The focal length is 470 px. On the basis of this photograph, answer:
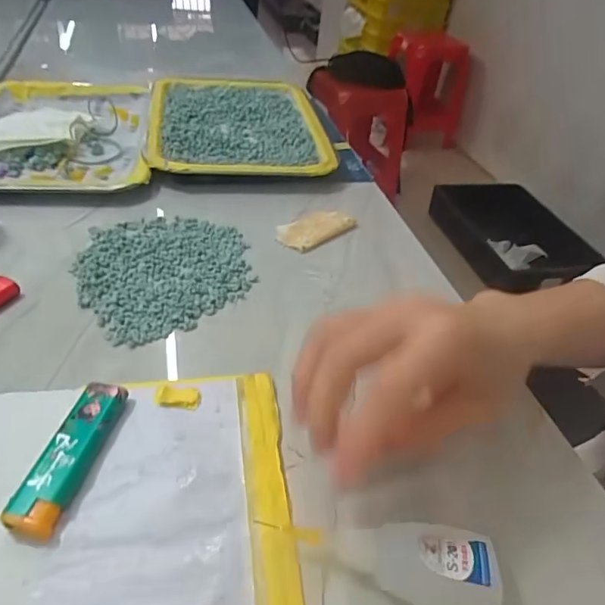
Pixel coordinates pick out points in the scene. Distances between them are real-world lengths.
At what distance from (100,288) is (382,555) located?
0.811 ft

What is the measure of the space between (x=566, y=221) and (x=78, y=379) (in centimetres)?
238.2

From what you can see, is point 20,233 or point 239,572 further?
point 20,233

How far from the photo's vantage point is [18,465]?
0.739 ft

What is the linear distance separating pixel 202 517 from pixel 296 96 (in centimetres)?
54.9

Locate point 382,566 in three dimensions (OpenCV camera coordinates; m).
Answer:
(0.034, 0.112, 0.197)

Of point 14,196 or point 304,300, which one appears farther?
point 14,196

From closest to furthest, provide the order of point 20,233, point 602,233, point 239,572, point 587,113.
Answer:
1. point 239,572
2. point 20,233
3. point 587,113
4. point 602,233

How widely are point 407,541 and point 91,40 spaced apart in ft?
4.755

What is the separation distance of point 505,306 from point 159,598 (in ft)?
0.701

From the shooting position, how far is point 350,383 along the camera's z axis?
198mm

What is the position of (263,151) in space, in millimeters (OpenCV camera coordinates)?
(-41, -159, 503)

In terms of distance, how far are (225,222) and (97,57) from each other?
3.961ft

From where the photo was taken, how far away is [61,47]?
1.261 metres

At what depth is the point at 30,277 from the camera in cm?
33.5

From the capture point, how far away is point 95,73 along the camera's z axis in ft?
4.492

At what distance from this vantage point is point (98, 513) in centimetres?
20.9

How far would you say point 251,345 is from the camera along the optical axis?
0.309m

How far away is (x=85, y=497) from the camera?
213 millimetres

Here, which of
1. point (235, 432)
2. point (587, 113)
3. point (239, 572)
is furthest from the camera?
point (587, 113)

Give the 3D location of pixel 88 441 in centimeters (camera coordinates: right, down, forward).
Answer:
(-10.5, 6.8, 22.6)

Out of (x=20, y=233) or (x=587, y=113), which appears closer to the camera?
(x=20, y=233)

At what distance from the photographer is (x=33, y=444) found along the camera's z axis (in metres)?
0.234
